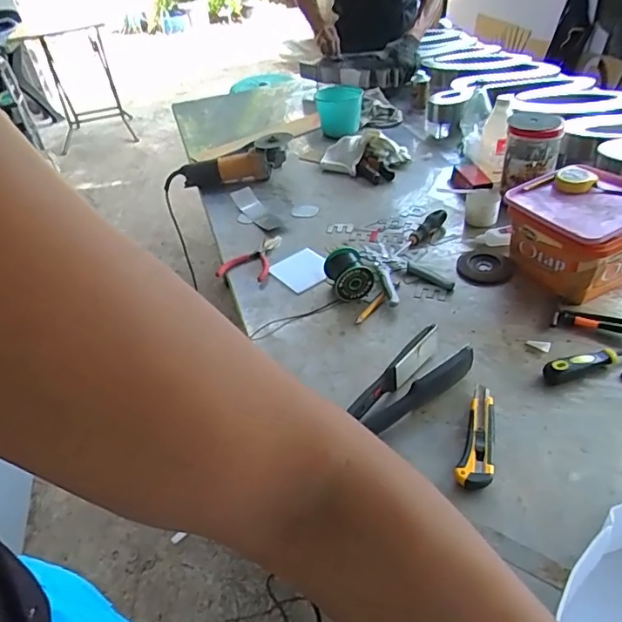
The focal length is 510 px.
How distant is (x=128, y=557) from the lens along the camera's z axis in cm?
136.9

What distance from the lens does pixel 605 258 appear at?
0.791 meters

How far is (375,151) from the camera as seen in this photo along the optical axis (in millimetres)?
1294

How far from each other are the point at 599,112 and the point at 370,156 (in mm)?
578

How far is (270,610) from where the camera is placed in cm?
123.0

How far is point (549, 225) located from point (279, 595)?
1.039 m

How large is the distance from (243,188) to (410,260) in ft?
1.561

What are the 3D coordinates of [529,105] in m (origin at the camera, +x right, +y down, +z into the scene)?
(0.571, -0.537, 1.345)

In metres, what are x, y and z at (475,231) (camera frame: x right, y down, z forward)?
(0.336, -0.163, 1.050)

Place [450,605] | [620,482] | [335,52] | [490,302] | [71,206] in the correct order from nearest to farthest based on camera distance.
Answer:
[71,206] < [450,605] < [620,482] < [490,302] < [335,52]

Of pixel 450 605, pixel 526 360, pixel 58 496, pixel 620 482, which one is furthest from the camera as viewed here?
pixel 58 496

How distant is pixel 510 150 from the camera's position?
1.081m

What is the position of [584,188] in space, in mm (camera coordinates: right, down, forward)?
(481, -215, 903)

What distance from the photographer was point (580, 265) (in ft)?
2.689

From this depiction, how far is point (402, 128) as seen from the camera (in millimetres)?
1566

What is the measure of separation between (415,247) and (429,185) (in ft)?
0.811

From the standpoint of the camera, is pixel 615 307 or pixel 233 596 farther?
pixel 233 596

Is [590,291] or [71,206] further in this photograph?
[590,291]

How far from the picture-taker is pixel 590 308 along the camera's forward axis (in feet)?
2.795

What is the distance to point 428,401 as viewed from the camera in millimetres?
714

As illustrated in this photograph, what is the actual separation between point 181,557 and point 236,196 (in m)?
0.944

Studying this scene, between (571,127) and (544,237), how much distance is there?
58.3cm

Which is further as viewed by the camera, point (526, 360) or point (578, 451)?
point (526, 360)
